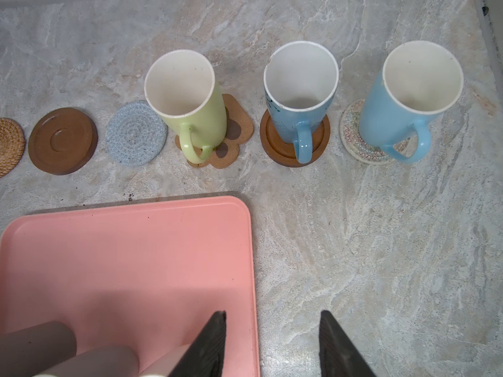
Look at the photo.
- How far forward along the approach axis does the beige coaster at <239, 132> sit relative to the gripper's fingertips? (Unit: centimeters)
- 28.9 centimeters.
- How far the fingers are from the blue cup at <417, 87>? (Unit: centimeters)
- 32.0 centimeters.
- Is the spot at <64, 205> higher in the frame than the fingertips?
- Yes.
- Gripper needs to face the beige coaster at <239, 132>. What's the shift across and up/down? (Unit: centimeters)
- 4.1 centimeters to the left, 2.9 centimeters up.
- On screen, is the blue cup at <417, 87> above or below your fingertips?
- Above.
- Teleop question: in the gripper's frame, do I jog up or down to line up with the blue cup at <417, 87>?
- Up.
